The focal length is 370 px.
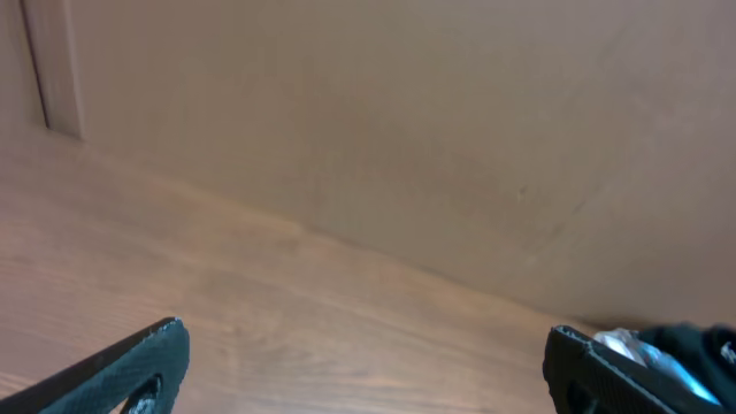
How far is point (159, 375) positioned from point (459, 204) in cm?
58.1

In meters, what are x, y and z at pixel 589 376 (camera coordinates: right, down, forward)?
(0.046, 0.036, 0.078)

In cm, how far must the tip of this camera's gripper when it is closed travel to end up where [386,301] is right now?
53.5

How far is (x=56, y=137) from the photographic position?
62.9cm

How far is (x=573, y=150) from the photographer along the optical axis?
54.8cm

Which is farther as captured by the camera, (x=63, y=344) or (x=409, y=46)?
(x=409, y=46)

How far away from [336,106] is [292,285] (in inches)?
10.87

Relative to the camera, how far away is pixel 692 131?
0.514 metres

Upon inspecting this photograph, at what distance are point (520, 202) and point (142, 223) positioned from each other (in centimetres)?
59.1

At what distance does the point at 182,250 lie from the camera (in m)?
0.544

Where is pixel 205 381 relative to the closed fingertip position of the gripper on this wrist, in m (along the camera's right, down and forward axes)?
(-0.182, 0.160, 0.319)

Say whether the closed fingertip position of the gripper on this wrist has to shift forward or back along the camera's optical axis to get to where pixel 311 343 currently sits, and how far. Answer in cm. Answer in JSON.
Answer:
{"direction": "forward", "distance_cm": 40.7}

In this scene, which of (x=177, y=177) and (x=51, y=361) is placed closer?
(x=51, y=361)

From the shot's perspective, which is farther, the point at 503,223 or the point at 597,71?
the point at 503,223

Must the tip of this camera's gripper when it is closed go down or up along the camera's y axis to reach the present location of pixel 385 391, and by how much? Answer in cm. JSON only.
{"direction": "down", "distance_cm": 20.6}

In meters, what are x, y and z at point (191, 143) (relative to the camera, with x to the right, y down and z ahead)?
(-0.291, -0.106, 0.611)

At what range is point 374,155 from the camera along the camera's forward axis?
589 mm

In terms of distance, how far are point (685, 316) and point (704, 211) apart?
0.896ft

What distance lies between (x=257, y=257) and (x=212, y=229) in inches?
3.42

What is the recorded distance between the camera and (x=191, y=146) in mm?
614

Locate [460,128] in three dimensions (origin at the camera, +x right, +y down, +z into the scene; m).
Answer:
(0.134, -0.117, 0.547)

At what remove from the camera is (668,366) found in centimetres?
55.5

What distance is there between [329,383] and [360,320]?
4.57 inches

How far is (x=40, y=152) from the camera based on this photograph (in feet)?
1.939

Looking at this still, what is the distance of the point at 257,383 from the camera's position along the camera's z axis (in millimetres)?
433

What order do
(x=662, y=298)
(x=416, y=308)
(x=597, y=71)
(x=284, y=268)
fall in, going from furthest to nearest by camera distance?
(x=662, y=298) > (x=416, y=308) > (x=284, y=268) > (x=597, y=71)

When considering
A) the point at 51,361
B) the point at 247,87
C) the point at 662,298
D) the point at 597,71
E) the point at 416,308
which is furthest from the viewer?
the point at 662,298
